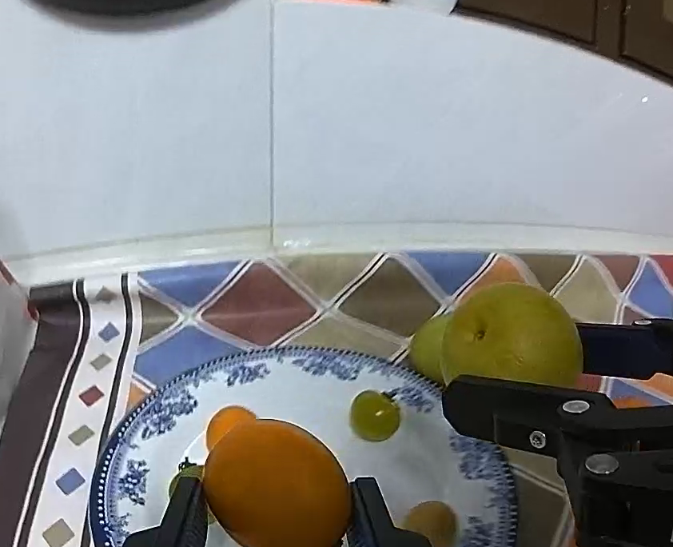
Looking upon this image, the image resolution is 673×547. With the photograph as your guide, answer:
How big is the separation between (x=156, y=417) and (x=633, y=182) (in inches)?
20.87

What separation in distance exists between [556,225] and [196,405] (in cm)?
39.6

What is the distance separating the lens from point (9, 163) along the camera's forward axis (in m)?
0.306

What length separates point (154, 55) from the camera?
12.22 inches

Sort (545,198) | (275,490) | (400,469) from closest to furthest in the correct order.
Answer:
(275,490), (400,469), (545,198)

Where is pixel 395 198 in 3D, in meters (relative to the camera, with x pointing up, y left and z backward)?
(0.064, -0.050, -0.415)

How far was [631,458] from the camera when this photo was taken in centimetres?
7.6

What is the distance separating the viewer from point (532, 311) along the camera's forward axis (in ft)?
0.488

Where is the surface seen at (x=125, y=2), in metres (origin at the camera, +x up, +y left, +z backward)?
(0.190, 0.132, -0.274)

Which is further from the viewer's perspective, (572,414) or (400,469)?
(400,469)

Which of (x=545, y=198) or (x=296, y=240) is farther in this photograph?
(x=545, y=198)

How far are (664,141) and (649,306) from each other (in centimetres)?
19.3

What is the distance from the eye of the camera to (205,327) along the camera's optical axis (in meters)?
0.366

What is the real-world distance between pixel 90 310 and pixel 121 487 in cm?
18.2

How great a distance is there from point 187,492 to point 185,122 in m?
0.301

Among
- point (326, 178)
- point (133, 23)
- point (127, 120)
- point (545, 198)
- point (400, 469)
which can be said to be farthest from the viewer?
point (545, 198)

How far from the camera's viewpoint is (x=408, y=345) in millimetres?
363

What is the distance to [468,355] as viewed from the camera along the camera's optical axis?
15.4 cm

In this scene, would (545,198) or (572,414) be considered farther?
(545,198)

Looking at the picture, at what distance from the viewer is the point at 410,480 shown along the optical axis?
0.242 m

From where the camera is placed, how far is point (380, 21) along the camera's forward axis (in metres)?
0.344

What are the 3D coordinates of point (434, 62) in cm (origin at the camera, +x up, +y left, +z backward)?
(17.3, -8.2, -37.0)

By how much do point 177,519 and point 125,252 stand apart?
1.045ft
